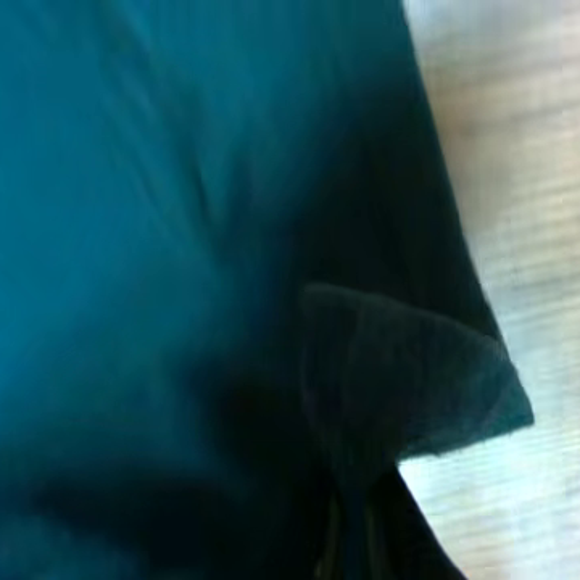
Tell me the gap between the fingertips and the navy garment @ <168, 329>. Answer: 0.103m
